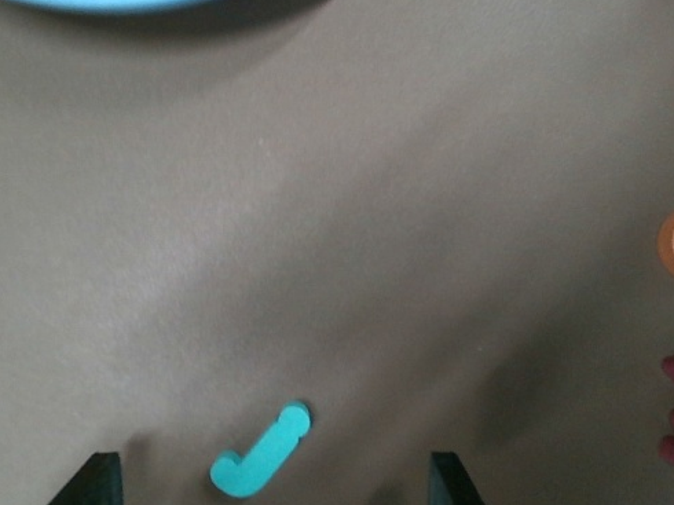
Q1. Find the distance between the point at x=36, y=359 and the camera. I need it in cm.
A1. about 16cm

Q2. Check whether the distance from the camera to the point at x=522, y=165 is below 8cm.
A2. no

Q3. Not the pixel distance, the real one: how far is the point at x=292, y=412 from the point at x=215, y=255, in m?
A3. about 0.05m

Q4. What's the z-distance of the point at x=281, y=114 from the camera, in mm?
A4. about 171mm

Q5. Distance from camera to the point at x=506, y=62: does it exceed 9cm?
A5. yes

